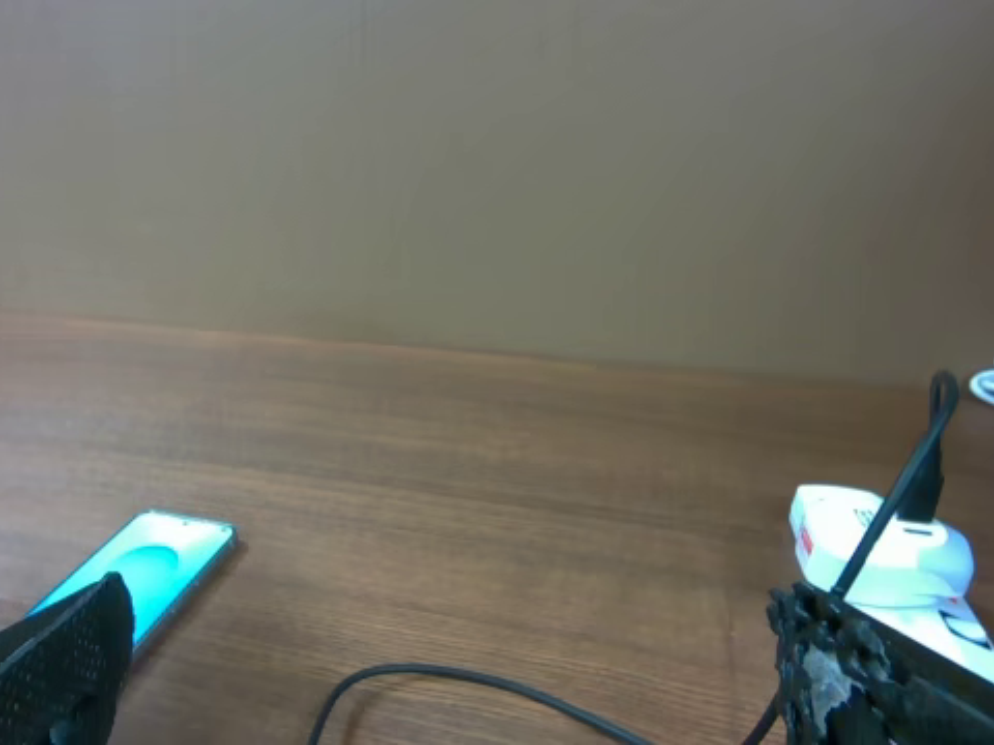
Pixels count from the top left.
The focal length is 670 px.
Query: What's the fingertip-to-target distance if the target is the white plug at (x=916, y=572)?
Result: About 0.299 metres
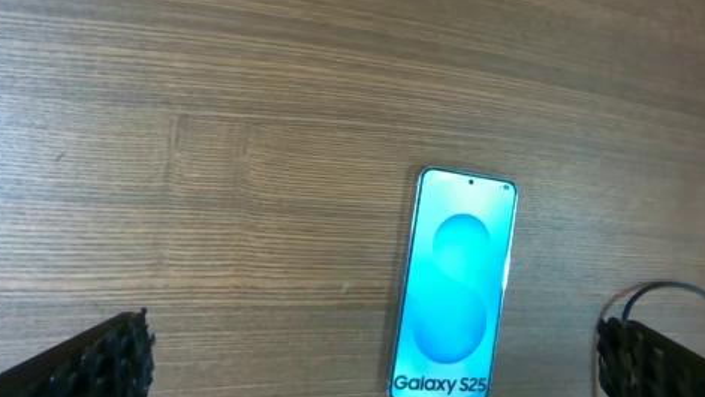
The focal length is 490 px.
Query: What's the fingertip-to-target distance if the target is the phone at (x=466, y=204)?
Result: About 0.220 metres
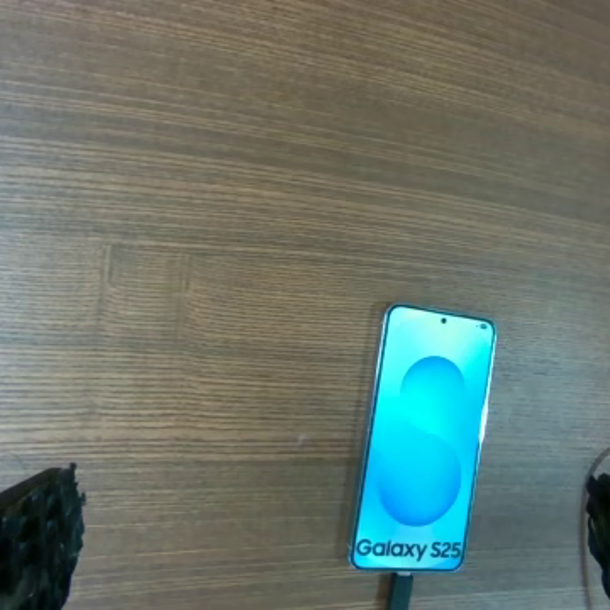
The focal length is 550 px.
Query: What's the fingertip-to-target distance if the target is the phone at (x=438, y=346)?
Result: About 0.220 metres
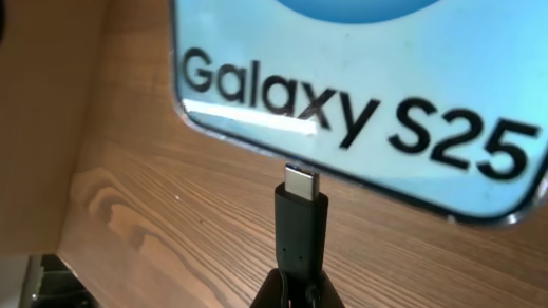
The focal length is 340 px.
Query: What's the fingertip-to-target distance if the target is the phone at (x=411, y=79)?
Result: About 0.067 metres
